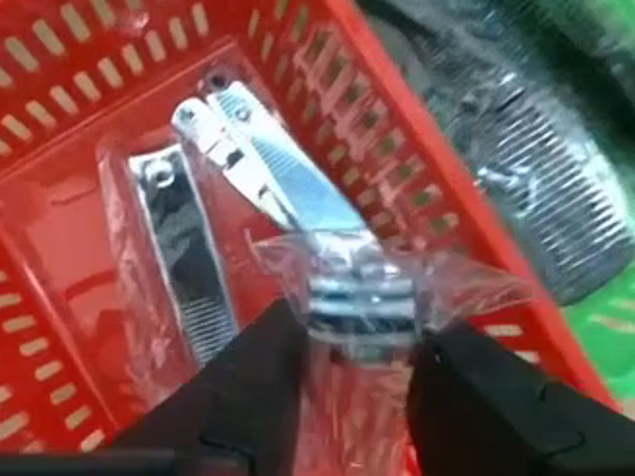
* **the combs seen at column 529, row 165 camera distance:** 17.4 cm.
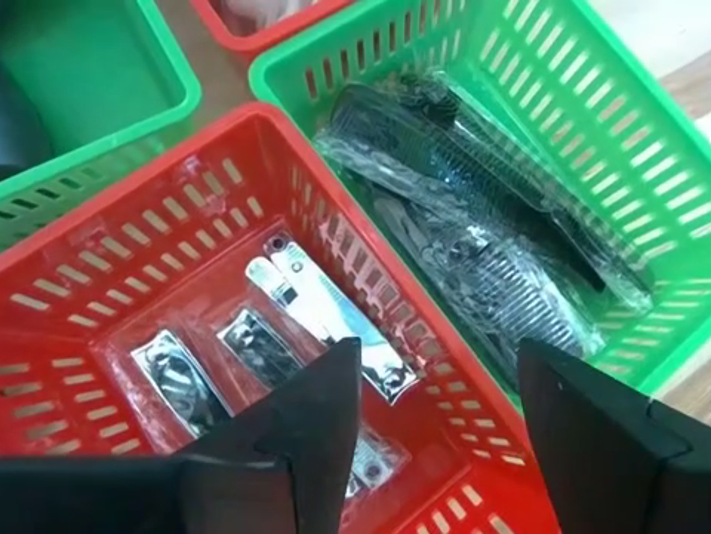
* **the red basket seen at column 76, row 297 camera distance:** 16.3 cm.
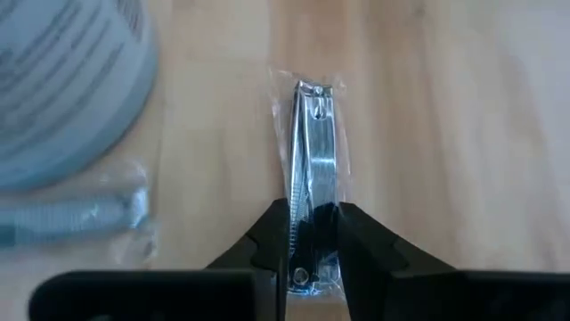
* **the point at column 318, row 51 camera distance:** 13.1 cm.
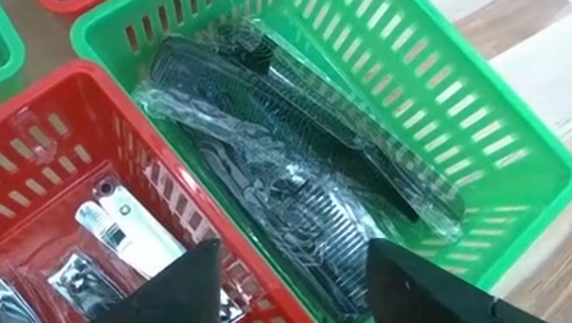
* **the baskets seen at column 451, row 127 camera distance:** 19.6 cm.
